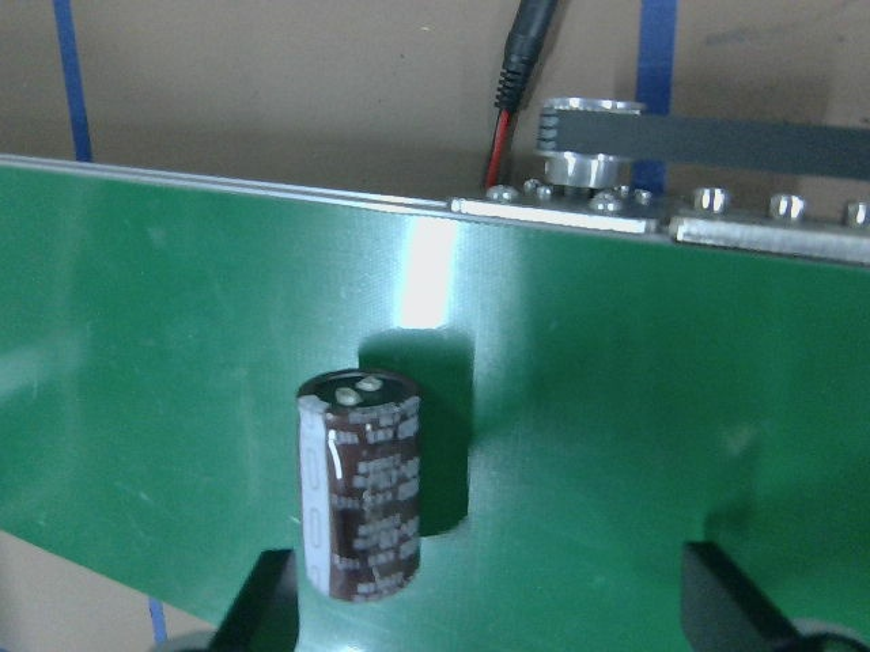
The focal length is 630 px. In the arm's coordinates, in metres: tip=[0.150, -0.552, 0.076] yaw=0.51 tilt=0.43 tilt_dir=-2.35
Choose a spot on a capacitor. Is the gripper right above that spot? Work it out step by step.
Capacitor: at (358, 413)
Where the gripper would land: (496, 540)
Gap right in the image ≈ -0.023 m
Gap up in the image ≈ 0.043 m
Image right, in the arm's axes = (cos(yaw), sin(yaw)) = (cos(0.51), sin(0.51)) = (0.873, 0.488)
Image up, in the arm's axes = (-sin(yaw), cos(yaw)) = (-0.488, 0.873)
Move = gap right × image right + gap up × image up = -0.023 × (0.873, 0.488) + 0.043 × (-0.488, 0.873) = (-0.041, 0.026) m
New position = tip + move = (0.150, -0.552) + (-0.041, 0.026) = (0.109, -0.526) m
Length of the move = √((-0.041)² + 0.026²) = 0.049 m
Lined up (within 0.02 m)? 0.049 ≥ 0.02, so no
